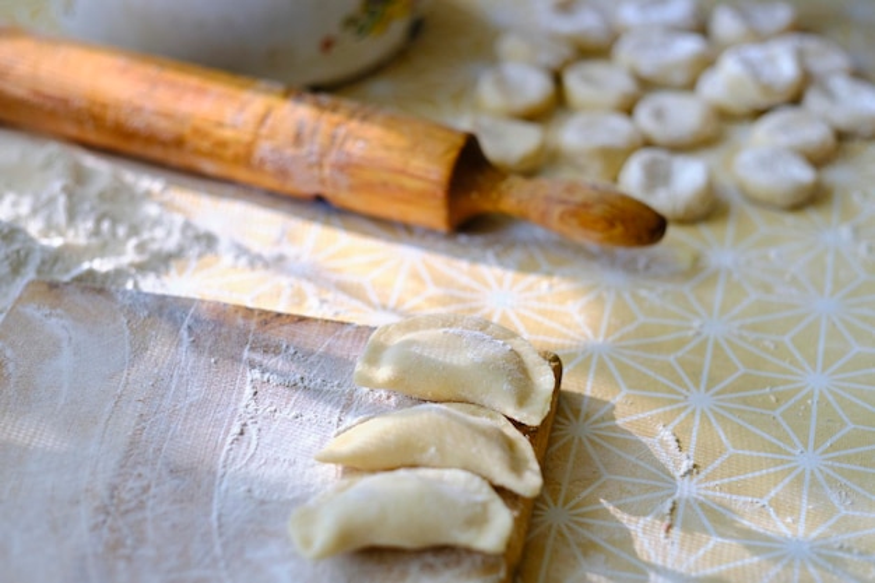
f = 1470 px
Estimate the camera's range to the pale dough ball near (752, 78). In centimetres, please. 69.9 cm
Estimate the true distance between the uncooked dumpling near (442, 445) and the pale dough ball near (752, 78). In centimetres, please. 28.7 cm
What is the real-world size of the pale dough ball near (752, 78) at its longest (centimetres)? 5.1 cm
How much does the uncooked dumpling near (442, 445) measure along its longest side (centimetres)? 7.0 cm
